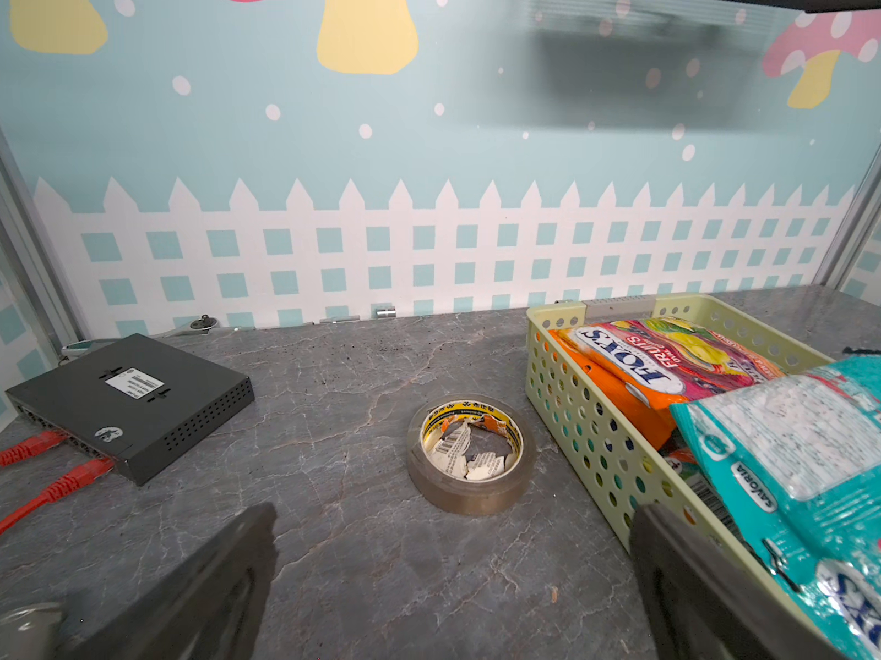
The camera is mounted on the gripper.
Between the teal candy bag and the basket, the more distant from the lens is the basket.
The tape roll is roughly 96 mm across.
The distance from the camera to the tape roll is 246 mm.
